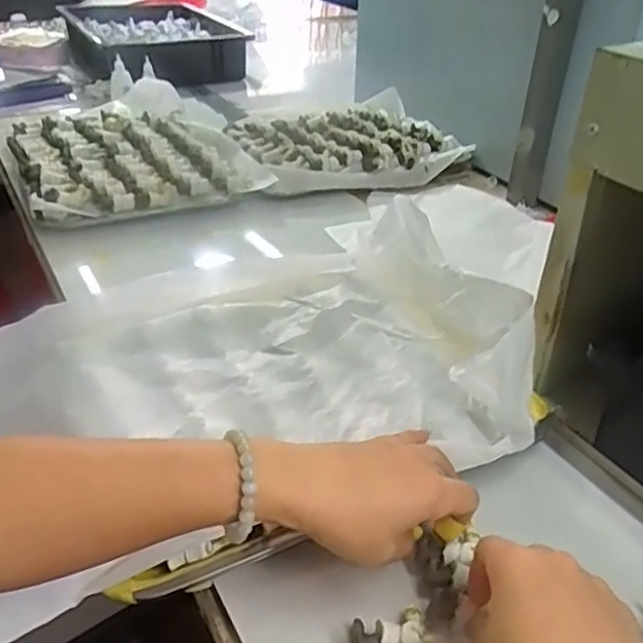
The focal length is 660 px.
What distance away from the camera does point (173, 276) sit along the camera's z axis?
60.7 centimetres

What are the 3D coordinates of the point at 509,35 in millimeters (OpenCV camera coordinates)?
(289, -439, 1004)

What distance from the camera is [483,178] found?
100.9 cm

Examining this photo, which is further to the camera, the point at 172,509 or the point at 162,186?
the point at 162,186

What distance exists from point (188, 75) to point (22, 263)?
0.626 metres

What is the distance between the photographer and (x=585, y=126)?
0.422m

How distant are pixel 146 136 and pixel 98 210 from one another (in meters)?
0.279

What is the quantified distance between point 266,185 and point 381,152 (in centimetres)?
19.3

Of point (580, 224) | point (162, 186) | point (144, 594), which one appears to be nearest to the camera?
point (144, 594)

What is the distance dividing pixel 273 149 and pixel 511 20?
41.3 centimetres

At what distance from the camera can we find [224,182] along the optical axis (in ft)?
2.810

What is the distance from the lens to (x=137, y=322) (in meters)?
0.563

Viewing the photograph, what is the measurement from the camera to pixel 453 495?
371mm

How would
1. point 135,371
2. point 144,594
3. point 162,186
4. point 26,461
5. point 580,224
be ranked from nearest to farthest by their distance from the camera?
point 26,461 → point 144,594 → point 580,224 → point 135,371 → point 162,186

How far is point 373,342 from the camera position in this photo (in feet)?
1.843

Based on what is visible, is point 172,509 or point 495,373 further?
point 495,373

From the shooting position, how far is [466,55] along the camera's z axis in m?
1.100

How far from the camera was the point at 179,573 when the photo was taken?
390 millimetres

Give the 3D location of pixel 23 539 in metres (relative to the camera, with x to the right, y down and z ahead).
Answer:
(-0.136, 0.100, 0.301)

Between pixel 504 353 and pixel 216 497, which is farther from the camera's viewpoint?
pixel 504 353

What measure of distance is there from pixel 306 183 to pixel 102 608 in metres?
0.714

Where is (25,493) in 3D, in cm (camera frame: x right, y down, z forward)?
(-13.5, 7.8, 30.1)

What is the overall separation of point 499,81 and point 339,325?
70.0cm
